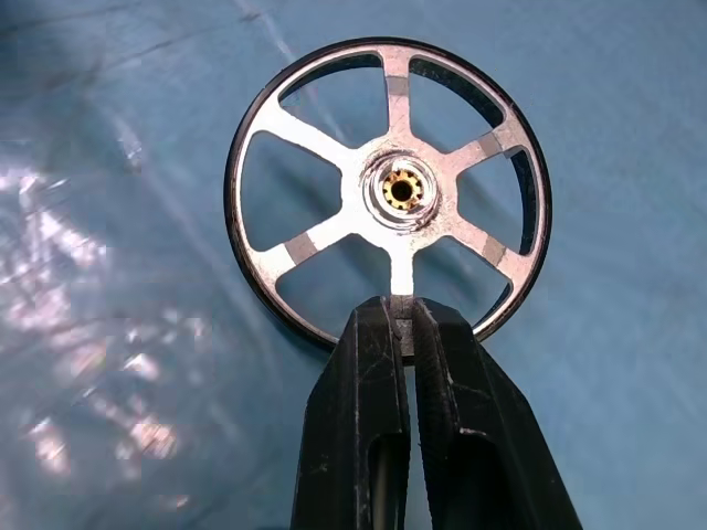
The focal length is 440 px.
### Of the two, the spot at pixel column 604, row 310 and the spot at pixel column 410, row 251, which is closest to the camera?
the spot at pixel column 410, row 251

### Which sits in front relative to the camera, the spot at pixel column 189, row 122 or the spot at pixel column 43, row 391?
the spot at pixel column 43, row 391

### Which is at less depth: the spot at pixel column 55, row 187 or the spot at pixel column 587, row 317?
the spot at pixel column 55, row 187

